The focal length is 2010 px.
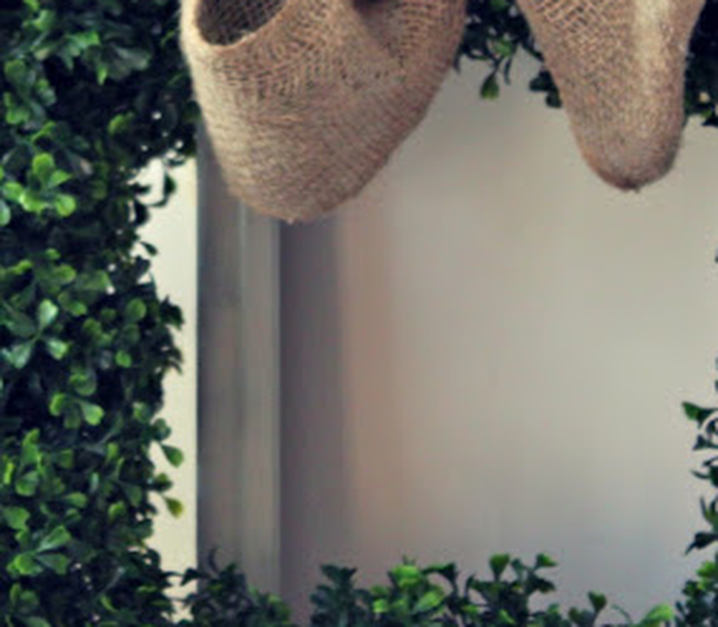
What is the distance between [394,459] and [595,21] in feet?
1.03

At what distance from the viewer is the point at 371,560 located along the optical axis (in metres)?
1.17

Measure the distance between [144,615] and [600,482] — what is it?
11.0 inches

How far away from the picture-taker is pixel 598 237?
3.86 ft

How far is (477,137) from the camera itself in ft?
3.89

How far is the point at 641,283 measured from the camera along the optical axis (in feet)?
3.84

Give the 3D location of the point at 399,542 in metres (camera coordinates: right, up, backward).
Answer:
(0.02, -0.13, -1.17)

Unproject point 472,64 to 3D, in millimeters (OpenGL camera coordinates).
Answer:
(67, 148, -1187)

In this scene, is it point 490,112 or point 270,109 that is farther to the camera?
point 490,112

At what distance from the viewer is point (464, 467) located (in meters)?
1.17

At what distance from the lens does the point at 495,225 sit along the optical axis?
1.18 m

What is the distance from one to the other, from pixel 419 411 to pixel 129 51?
28cm

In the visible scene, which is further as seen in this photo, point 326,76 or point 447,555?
point 447,555

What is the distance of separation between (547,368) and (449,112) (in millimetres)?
163

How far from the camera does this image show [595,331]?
1.17m

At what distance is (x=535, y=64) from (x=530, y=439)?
0.72 ft

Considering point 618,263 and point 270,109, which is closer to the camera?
point 270,109

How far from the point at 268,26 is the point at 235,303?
0.26m

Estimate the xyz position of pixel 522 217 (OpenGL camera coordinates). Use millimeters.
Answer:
(97, 56, -1184)

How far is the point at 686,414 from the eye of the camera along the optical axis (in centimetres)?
106

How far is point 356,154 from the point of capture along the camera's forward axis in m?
0.99
